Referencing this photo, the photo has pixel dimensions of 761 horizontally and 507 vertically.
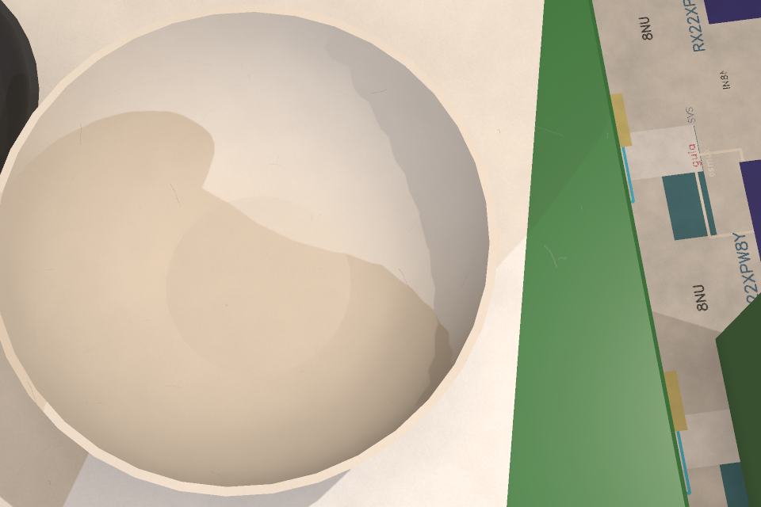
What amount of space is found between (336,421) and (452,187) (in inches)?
3.66

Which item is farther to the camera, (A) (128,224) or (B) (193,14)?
(A) (128,224)

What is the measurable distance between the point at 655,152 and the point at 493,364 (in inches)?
37.77

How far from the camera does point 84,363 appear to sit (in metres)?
0.492

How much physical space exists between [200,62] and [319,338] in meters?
0.111

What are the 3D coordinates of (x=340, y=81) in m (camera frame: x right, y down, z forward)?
(-0.015, -0.063, 0.511)

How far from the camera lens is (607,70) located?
1.462 m

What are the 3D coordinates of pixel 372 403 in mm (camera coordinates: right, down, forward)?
(-3, 53, 490)

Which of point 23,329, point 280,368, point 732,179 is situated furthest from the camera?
point 732,179

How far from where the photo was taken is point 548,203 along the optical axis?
1.760ft

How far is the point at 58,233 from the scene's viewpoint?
0.502m

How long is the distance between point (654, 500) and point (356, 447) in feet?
0.384

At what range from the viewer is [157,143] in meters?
0.523

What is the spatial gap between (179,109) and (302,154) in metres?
0.050

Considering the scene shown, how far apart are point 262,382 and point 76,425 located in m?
0.081

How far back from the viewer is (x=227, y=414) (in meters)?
0.504

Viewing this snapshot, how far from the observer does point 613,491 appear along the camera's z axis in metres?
0.505

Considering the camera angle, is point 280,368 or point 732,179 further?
point 732,179

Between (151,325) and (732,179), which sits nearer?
(151,325)

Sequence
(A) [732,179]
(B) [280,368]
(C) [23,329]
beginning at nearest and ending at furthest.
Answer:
(C) [23,329] < (B) [280,368] < (A) [732,179]

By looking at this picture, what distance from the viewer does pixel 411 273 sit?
51.3 centimetres

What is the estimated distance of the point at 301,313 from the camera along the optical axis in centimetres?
52.1

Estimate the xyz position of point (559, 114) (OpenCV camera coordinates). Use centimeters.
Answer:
(7.1, -5.5, 54.7)
